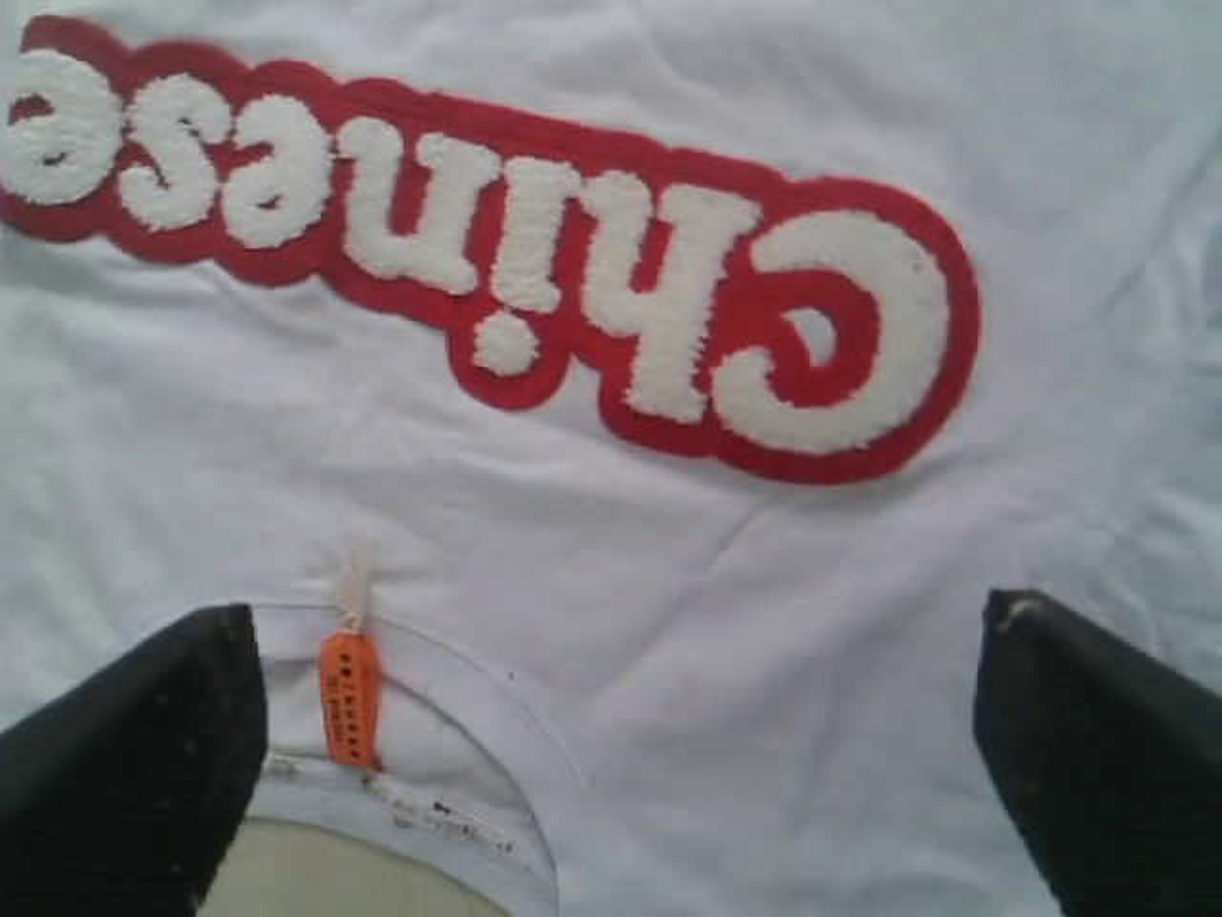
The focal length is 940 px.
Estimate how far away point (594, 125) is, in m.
0.27
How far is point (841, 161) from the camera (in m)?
0.26
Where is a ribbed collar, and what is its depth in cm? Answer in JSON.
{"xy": [489, 707], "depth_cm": 30.1}
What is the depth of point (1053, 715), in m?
0.10
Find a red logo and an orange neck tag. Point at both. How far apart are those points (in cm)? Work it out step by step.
Red logo: pixel (516, 241), depth ≈ 27.7 cm
Orange neck tag: pixel (348, 700), depth ≈ 29.7 cm
Offset in the image plane ≈ 15.1 cm
Depth offset = 29.7 − 27.7 = 2.0 cm
Straight-line distance = √(offset in the image plane² + depth offset²) = √(15.1² + 2.0²) = 15.2 cm
